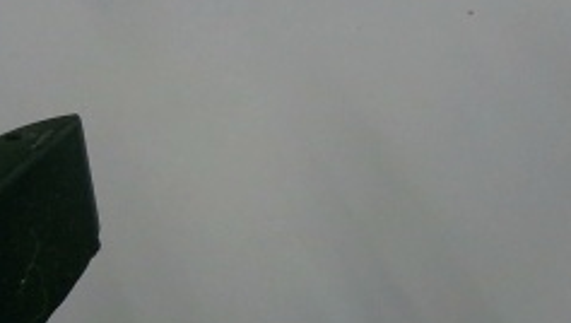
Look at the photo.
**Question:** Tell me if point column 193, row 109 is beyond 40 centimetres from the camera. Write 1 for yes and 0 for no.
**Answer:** 0

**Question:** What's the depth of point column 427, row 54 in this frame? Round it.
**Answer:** 22 centimetres

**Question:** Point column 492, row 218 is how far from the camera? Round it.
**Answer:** 20 centimetres

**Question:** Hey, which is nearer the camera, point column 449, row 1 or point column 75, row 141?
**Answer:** point column 75, row 141

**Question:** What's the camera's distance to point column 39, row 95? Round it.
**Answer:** 23 centimetres

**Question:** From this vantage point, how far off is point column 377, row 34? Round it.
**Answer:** 23 centimetres

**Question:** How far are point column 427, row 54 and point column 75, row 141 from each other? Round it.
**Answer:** 17 centimetres

